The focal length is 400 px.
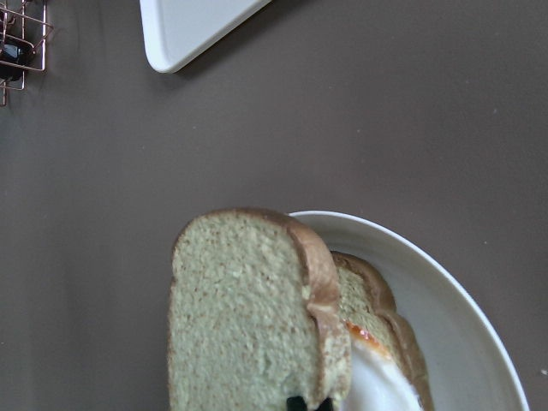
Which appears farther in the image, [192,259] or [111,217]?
[111,217]

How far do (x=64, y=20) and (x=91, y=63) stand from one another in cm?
10.7

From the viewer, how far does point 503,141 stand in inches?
7.00

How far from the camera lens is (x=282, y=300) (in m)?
0.133

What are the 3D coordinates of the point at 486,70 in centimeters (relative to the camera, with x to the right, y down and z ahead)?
(9.8, -6.2, 18.2)

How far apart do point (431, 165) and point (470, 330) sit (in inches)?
3.12

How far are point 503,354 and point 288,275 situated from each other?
3.66 inches

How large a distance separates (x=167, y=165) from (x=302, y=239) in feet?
0.798

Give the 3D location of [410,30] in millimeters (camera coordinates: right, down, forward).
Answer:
(71, -91, 206)

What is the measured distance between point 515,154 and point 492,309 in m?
0.071

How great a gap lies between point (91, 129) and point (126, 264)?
0.537 feet

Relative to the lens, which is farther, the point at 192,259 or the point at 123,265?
the point at 123,265

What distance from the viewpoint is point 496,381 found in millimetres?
164

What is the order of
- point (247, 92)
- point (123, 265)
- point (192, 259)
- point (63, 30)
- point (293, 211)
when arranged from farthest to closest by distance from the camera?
point (63, 30), point (123, 265), point (247, 92), point (293, 211), point (192, 259)

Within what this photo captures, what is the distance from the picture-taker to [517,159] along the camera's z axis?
17.4cm

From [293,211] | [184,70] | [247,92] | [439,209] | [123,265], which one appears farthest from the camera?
[123,265]

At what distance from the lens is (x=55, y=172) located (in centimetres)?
51.5

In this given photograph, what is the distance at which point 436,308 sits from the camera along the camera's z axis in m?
0.188

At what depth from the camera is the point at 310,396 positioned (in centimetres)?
11.8

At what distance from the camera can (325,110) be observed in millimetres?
240

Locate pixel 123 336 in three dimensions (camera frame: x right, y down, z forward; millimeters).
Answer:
(-152, 133, 397)

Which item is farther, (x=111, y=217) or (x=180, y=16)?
(x=111, y=217)

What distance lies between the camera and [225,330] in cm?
14.9
